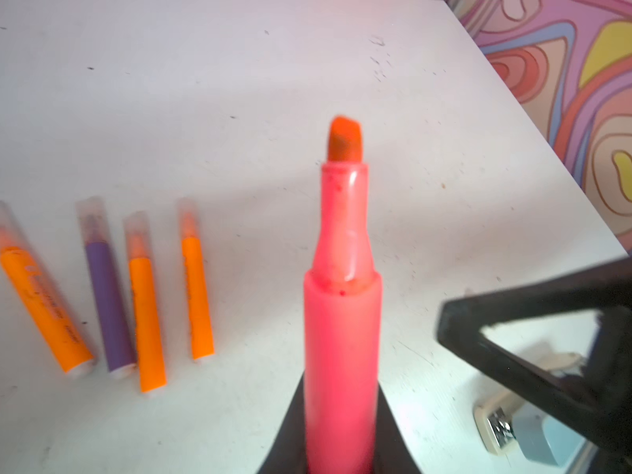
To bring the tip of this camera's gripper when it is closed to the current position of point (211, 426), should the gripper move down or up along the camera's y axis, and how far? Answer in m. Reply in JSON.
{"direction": "down", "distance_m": 0.084}

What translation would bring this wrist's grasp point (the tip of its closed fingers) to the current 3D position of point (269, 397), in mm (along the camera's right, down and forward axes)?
(-44, 74, 130)

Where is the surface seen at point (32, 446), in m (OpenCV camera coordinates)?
(-0.178, 0.124, 0.185)

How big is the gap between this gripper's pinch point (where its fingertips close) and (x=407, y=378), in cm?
20.1

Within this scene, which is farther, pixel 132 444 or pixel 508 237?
pixel 508 237

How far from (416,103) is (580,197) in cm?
34.7

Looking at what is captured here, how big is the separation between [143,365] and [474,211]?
0.403 metres

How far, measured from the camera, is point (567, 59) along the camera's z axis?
464mm

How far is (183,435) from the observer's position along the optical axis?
20.4 centimetres

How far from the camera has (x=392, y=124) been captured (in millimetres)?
380

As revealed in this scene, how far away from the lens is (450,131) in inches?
16.15

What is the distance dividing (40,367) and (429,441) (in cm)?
31.2

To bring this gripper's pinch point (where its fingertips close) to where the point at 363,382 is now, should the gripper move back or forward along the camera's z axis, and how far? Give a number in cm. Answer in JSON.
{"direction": "back", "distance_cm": 4.5}

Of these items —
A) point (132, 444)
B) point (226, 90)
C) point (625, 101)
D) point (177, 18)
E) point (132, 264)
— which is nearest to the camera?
point (132, 444)

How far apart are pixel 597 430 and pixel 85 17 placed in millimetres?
507

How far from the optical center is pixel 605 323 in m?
0.089

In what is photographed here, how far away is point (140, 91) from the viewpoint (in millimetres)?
293

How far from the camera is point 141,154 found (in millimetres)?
269

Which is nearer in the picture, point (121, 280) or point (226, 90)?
point (121, 280)

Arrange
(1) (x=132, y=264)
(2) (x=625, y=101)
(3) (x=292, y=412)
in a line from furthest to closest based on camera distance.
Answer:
1. (2) (x=625, y=101)
2. (1) (x=132, y=264)
3. (3) (x=292, y=412)

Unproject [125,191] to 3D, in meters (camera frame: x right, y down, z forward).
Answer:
(-0.171, -0.039, 0.254)

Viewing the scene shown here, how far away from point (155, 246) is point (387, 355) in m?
0.235

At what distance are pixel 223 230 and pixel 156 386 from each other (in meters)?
0.126

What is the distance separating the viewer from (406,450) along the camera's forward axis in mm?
64

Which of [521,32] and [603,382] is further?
[521,32]

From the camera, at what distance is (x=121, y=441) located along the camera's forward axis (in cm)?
19.5

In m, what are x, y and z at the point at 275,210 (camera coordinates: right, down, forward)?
(-0.041, -0.026, 0.285)
